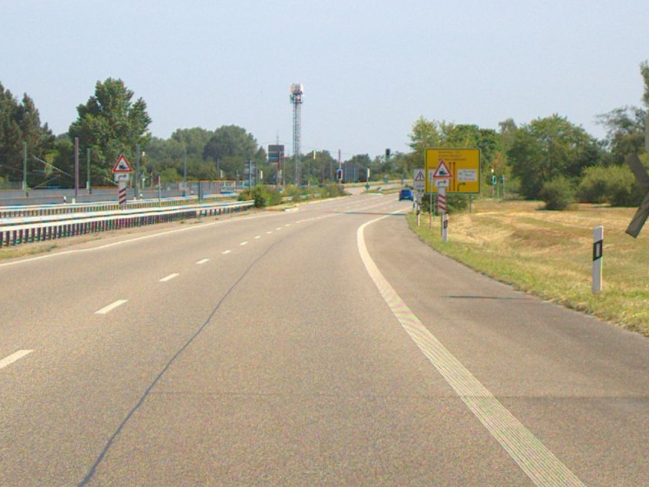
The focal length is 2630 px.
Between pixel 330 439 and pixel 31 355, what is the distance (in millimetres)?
6829

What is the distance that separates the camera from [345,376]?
61.5 ft

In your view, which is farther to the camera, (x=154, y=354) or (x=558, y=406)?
(x=154, y=354)

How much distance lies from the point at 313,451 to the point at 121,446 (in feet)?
3.37

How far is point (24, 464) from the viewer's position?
13006mm

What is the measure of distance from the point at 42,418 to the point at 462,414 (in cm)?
258

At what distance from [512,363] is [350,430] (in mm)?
5784

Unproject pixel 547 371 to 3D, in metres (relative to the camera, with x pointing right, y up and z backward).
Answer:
(1.66, -0.95, -19.64)

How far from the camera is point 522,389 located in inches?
709

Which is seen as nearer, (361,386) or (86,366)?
(361,386)

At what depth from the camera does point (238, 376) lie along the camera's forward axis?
1872 centimetres

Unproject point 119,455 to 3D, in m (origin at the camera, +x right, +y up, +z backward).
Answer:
(-1.05, -1.08, -13.38)

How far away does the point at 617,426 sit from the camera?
1531cm

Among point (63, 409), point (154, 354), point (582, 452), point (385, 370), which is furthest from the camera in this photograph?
point (154, 354)

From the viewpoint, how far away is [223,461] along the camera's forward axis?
13.2 meters

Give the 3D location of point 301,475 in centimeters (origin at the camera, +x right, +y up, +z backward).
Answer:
(-11, -111, -1265)

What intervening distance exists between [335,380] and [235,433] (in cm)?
393

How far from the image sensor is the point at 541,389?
17986 millimetres

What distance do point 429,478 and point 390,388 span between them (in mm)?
5280

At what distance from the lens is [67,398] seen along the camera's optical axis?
16702 mm

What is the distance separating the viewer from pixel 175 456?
13.5 meters

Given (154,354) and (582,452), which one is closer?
(582,452)

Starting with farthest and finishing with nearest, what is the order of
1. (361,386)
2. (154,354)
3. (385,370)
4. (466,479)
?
1. (154,354)
2. (385,370)
3. (361,386)
4. (466,479)
